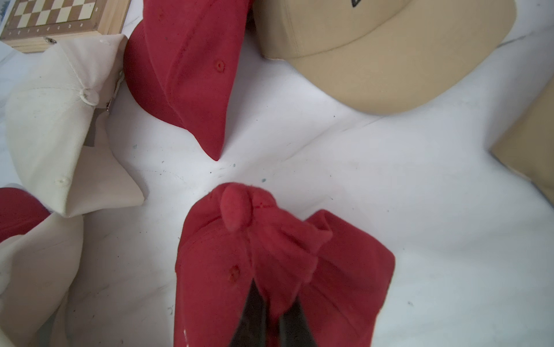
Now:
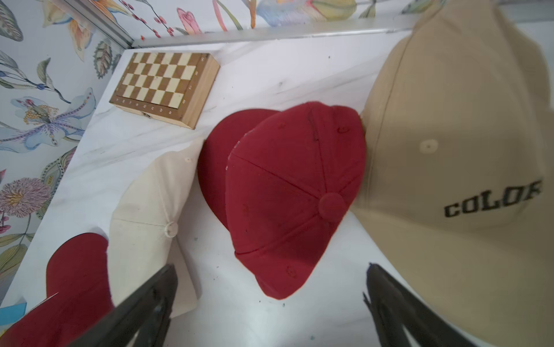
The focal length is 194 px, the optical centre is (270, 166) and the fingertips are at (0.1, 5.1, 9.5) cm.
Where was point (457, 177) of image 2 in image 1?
out of view
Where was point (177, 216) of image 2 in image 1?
[95, 87]
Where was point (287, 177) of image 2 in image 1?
out of view
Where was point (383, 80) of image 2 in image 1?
out of view
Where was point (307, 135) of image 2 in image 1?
out of view
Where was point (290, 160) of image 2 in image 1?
out of view
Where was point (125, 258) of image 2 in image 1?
[30, 131]
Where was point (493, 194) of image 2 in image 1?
out of view
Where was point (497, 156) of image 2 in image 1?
out of view
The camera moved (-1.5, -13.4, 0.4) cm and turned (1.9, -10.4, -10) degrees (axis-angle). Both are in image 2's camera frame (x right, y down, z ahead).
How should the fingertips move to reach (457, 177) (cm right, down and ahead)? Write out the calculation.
Match in image 1: out of view, so can't triangulate
Depth by eye ≈ 11.1 cm
Right of the camera = (x - centre x) · depth / focal length = (457 - 270) · 11.1 / 194 = 10.7 cm
Down from the camera = (y - centre y) · depth / focal length = (177 - 166) · 11.1 / 194 = 0.6 cm
From the fingertips = (right, down, depth) - fingertips = (10.7, 0.6, 11.1) - (0.1, 5.1, 9.5) = (10.6, -4.5, 1.6) cm
Is that point where the fingertips would close? no
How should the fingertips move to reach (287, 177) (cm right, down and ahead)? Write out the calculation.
Match in image 1: out of view, so can't triangulate
Depth by eye ≈ 12.9 cm
Right of the camera = (x - centre x) · depth / focal length = (287 - 270) · 12.9 / 194 = 1.1 cm
Down from the camera = (y - centre y) · depth / focal length = (177 - 166) · 12.9 / 194 = 0.7 cm
From the fingertips = (right, down, depth) - fingertips = (1.1, 0.7, 12.9) - (0.1, 5.1, 9.5) = (1.0, -4.4, 3.4) cm
Is that point where the fingertips would close? no
